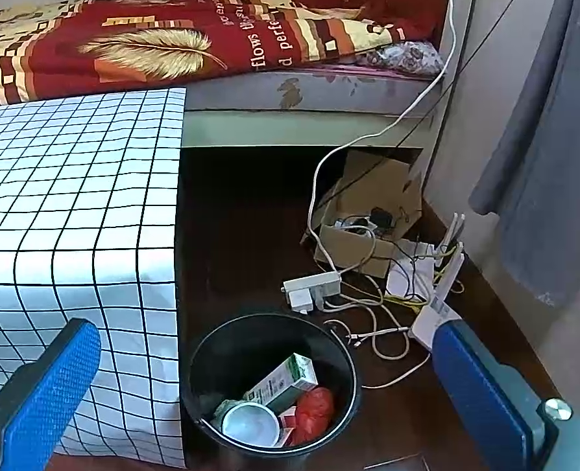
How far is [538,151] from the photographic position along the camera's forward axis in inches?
22.87

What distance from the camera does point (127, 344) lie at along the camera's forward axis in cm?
43.4

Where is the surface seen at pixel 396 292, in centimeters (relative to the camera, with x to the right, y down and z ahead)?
(27.1, 14.6, 98.1)

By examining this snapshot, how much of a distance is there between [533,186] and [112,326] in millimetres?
670

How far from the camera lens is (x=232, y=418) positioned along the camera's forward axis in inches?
21.28

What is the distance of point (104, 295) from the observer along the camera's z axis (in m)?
0.38

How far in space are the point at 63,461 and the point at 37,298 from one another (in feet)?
1.36

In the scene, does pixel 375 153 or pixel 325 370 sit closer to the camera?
pixel 325 370

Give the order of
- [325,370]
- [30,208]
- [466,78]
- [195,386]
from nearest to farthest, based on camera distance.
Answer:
[30,208]
[195,386]
[325,370]
[466,78]

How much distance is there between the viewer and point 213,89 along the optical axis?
858 mm

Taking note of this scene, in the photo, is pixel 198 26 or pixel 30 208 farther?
pixel 198 26

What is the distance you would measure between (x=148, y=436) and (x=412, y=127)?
0.99 meters

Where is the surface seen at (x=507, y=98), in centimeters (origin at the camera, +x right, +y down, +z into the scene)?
(53.4, -32.1, 82.4)

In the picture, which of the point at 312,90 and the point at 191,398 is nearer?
the point at 191,398

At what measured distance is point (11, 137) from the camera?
57.2cm

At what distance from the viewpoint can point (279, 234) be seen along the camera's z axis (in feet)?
3.75

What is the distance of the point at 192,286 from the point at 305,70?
59.1cm

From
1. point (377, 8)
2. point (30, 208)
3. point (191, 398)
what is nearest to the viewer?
point (30, 208)

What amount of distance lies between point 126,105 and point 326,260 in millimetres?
622

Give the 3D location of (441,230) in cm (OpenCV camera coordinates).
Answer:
(46.0, -1.1, 114.9)

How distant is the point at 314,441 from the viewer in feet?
1.45

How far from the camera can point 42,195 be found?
0.44m

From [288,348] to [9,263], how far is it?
0.44 m
